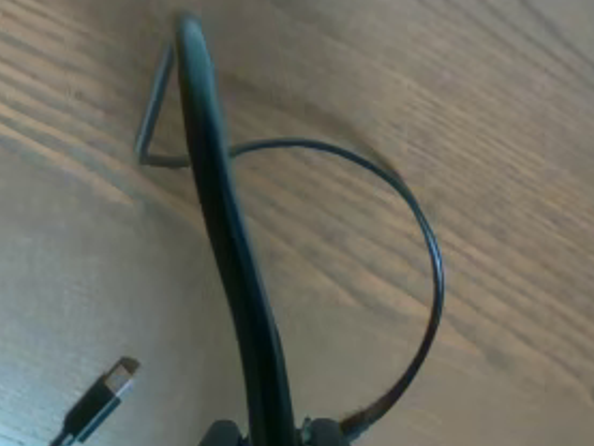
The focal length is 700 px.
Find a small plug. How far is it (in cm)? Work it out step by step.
Location: (101, 397)
Edge pixels: (68, 434), (135, 362)
Span in the image = sqrt((135 - 68)**2 + (434 - 362)**2) = 98 px
Real span ~ 4.7 cm
Depth = focal length * real span / span in the image = 700 * 4.7 / 98 = 33.6 cm
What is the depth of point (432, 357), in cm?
40.7
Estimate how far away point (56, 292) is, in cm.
35.1
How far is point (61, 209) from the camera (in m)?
0.36
